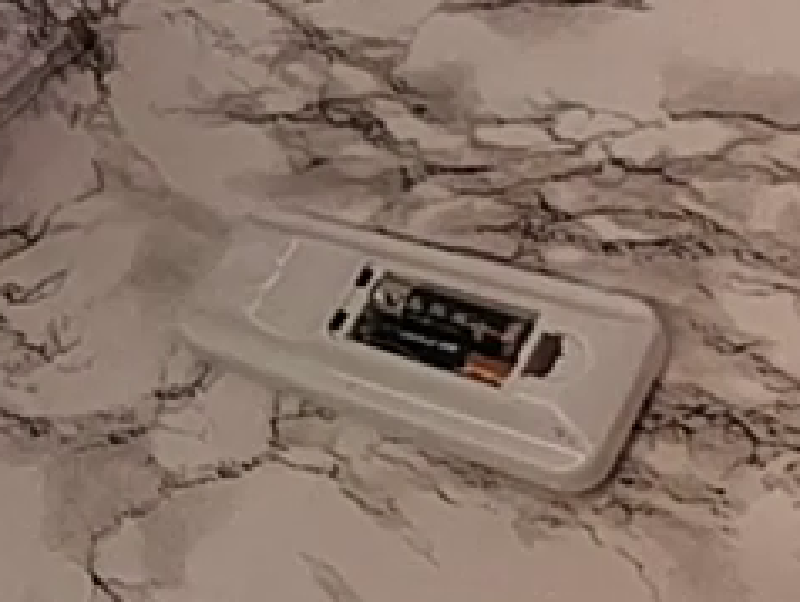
Width-wise, the white remote control at (x=515, y=371) comes in at 48 mm.
